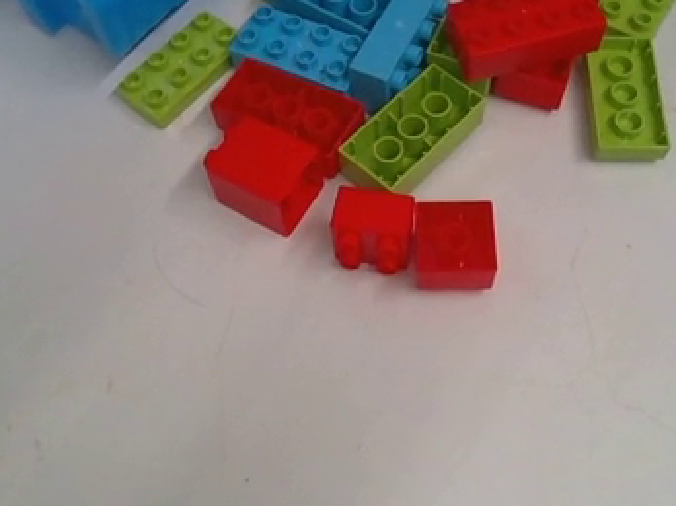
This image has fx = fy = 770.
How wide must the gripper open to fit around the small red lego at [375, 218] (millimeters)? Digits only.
32

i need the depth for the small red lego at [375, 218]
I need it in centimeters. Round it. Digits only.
31

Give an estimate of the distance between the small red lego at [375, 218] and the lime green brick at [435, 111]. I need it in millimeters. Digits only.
74

